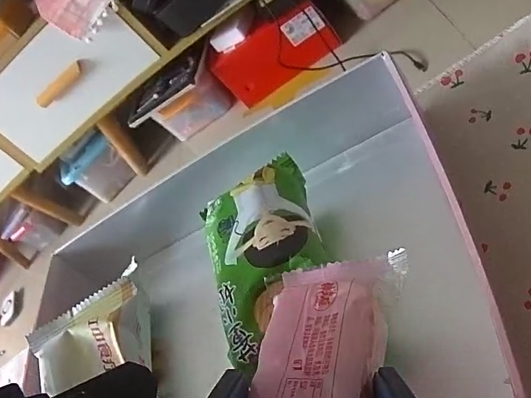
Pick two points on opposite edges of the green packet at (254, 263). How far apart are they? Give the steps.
Physical size ≈ 4.9 cm
Opposite edges: (214, 272), (324, 249)
Size in pixels = √((324 − 214)² + (272 − 249)²) = 112 px
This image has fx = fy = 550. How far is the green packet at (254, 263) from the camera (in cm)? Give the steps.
Distance = focal length × physical size ÷ size in pixels = 550 × 4.9 ÷ 112 = 24.1 cm
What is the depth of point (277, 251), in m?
0.22
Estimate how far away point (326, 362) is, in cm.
13.4
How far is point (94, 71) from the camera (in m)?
0.93
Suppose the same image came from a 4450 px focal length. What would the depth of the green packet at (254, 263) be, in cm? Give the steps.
Distance = focal length × physical size ÷ size in pixels = 4450 × 4.9 ÷ 112 = 194.7 cm
